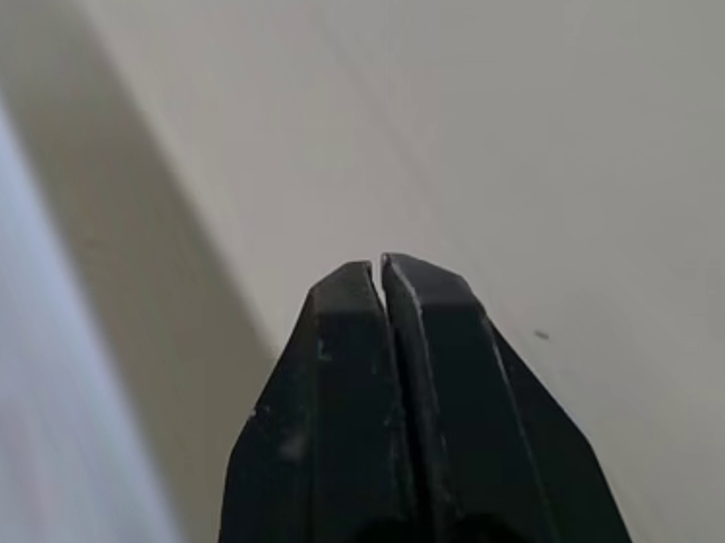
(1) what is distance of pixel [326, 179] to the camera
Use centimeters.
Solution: 20.6 centimeters
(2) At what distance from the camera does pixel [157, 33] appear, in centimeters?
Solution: 22.1 centimeters
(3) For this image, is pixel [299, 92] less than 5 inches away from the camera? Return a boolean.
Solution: false
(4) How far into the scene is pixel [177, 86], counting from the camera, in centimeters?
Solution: 21.4 centimeters
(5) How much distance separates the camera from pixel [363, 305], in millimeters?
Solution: 81 millimeters
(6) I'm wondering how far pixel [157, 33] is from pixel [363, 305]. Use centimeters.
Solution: 17.0 centimeters
